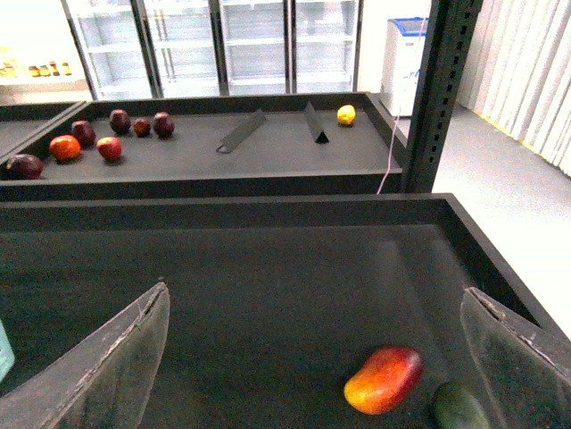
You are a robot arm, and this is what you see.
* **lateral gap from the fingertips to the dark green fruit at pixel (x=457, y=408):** right: 197 mm
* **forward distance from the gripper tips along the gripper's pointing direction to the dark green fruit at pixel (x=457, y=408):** 177 mm
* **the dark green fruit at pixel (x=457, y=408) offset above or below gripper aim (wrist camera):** down: 339 mm
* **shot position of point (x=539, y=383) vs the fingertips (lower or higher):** lower
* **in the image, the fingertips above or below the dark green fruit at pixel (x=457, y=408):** above
